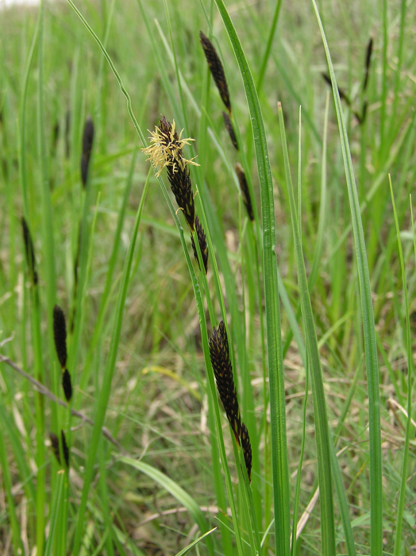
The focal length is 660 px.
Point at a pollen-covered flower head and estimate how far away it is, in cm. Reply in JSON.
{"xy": [167, 147], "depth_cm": 16.3}
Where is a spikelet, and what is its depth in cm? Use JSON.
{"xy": [224, 377], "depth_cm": 17.0}
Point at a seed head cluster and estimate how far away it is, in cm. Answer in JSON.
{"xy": [226, 114], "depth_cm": 25.1}
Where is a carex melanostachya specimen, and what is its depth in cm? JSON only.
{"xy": [62, 348], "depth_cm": 23.8}
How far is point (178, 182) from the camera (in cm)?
16.3
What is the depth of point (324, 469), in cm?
17.0
